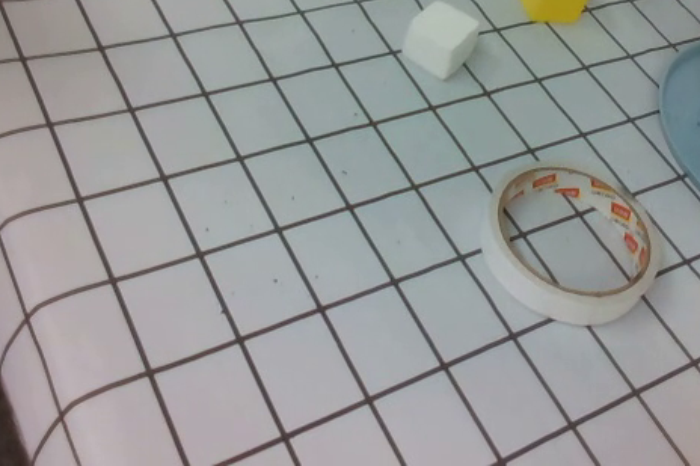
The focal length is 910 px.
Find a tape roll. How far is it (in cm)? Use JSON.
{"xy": [572, 306], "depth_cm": 43.0}
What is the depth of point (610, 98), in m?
0.561
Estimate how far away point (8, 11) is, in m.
0.492
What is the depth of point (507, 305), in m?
0.439
